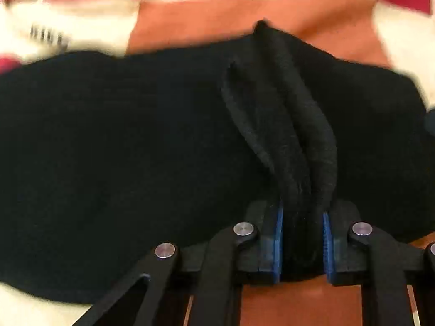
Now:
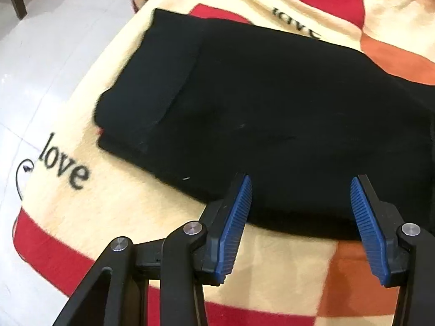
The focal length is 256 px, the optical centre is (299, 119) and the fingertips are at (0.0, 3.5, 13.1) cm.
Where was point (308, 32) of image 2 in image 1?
[55, 40]
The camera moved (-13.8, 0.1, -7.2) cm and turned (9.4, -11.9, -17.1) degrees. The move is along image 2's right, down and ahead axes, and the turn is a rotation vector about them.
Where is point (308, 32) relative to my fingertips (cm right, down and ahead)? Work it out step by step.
Same point in image 1: (55, 40)
Lens distortion: too large to triangulate
Depth by eye ≈ 23.6 cm
Right of the camera ≈ 0.8 cm
Down from the camera ≈ -8.3 cm
Offset = (right, down, depth) - fingertips = (0.8, -8.3, 23.6) - (0.0, 3.5, 13.1) = (0.8, -11.8, 10.5) cm
Between the fingers? no
